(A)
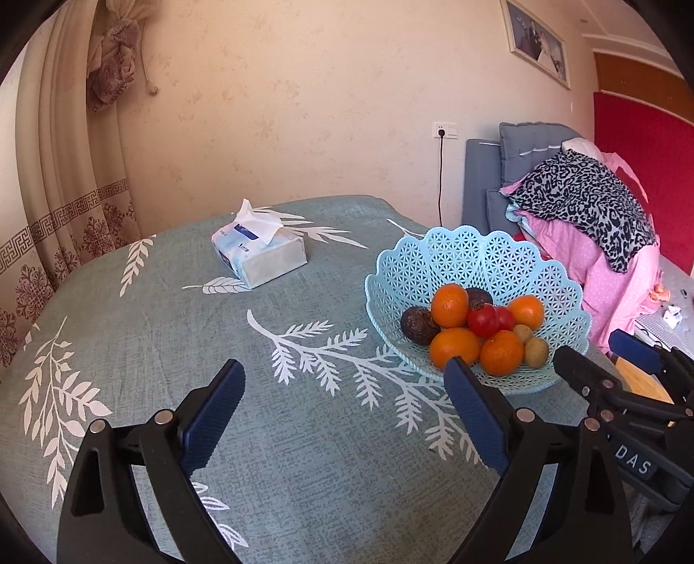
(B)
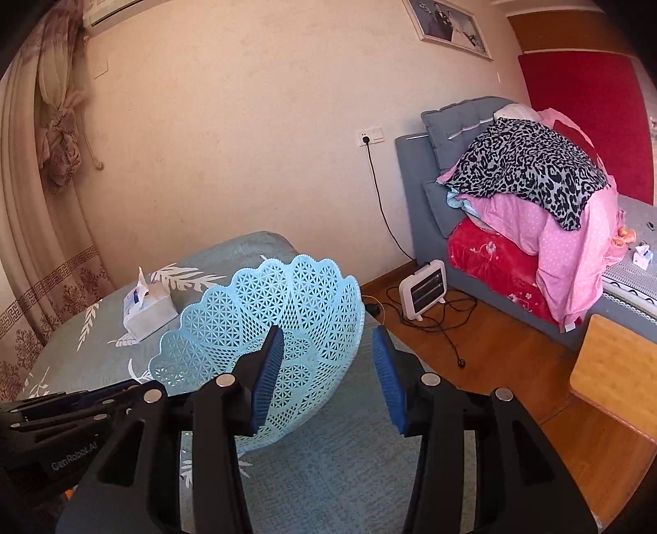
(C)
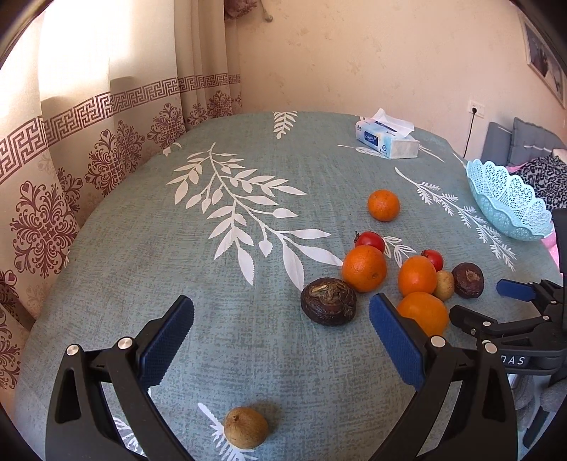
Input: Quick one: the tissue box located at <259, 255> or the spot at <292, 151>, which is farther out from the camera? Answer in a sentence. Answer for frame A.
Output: The spot at <292, 151> sits farther back.
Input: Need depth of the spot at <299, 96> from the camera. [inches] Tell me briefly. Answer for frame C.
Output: Roughly 40.0 inches from the viewpoint.
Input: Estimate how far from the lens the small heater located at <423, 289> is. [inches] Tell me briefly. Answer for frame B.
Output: Around 48.3 inches.
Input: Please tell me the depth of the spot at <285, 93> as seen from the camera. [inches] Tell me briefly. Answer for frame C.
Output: 39.7 inches.
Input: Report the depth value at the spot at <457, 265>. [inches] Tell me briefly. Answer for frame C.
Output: About 7.3 inches from the camera.
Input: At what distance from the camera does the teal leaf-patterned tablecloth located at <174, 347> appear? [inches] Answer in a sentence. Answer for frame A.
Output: The teal leaf-patterned tablecloth located at <174, 347> sits about 9.4 inches away.
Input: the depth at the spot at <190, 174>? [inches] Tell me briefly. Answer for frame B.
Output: Roughly 38.4 inches from the viewpoint.
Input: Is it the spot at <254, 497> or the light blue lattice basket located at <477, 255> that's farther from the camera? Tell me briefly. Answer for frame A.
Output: The light blue lattice basket located at <477, 255>.
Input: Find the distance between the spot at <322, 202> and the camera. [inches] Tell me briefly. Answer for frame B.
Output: Estimated at 50.1 inches.
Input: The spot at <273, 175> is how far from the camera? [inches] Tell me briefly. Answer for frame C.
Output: Around 12.7 inches.
